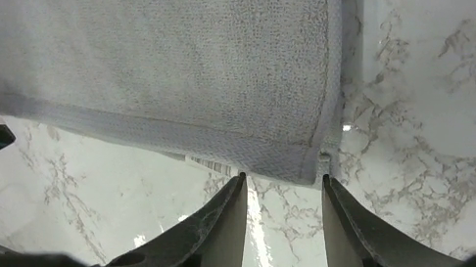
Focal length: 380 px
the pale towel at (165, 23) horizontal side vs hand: left
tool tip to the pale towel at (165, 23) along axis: 2.6 inches
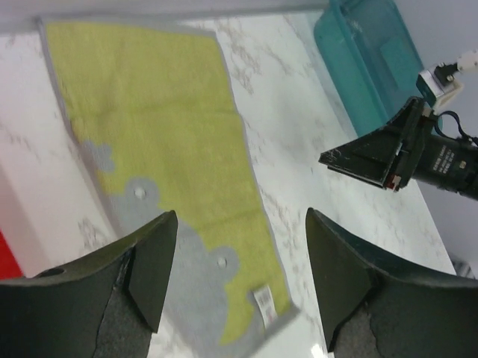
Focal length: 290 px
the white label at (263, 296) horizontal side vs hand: right
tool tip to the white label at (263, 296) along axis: 2.2 inches
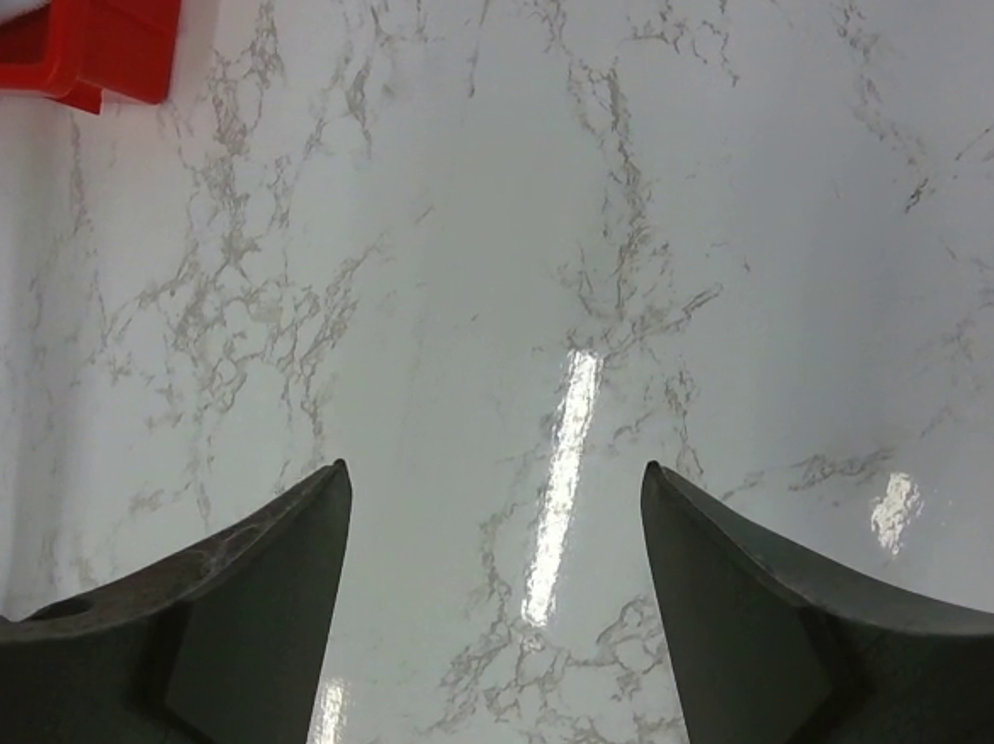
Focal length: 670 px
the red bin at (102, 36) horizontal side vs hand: left
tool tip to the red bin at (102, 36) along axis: 12.8 inches
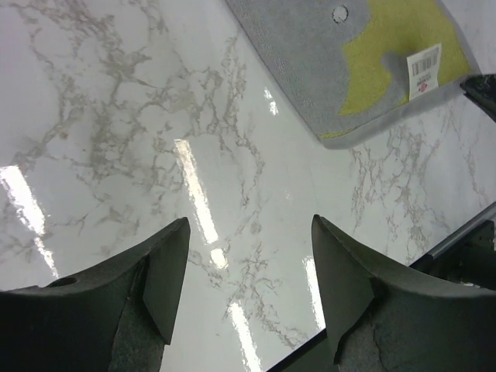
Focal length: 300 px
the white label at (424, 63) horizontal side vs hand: right
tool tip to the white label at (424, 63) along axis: 7.1 inches
